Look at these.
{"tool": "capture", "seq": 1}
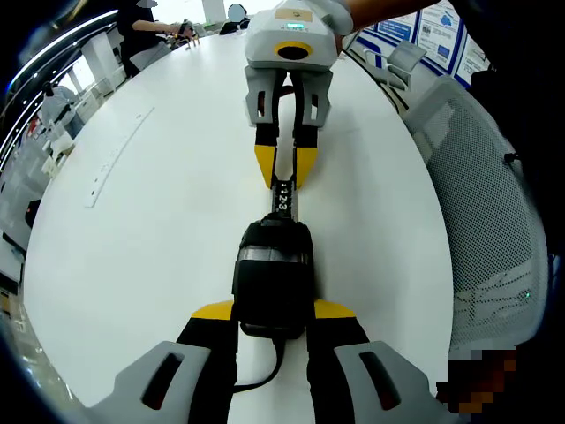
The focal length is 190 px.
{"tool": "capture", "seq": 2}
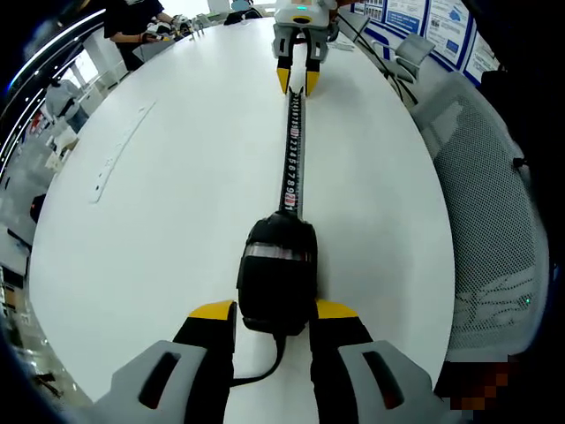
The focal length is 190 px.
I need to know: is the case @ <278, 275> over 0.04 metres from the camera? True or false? True
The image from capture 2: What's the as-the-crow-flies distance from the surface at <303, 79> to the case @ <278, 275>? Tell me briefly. Just about 0.386 metres.
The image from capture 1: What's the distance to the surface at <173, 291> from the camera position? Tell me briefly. About 0.166 metres from the camera.
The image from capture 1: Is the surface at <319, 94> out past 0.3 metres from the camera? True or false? False
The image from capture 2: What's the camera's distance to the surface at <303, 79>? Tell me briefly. About 0.312 metres from the camera.
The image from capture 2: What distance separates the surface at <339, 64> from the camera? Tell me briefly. About 0.354 metres.
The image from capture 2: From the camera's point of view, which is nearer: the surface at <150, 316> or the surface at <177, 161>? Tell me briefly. Going with the surface at <150, 316>.
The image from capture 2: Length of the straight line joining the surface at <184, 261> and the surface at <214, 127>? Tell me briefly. Approximately 0.206 metres.
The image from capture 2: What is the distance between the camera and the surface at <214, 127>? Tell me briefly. Somewhere near 0.262 metres.
